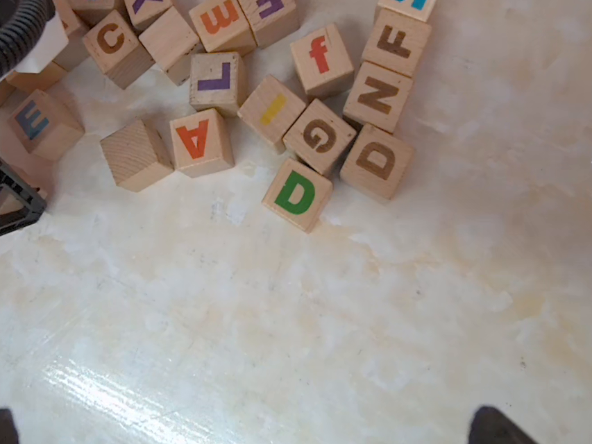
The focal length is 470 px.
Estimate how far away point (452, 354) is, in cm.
25.5
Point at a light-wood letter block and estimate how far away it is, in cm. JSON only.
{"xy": [269, 112], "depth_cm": 26.5}
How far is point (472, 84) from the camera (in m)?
0.28
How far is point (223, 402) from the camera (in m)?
0.27
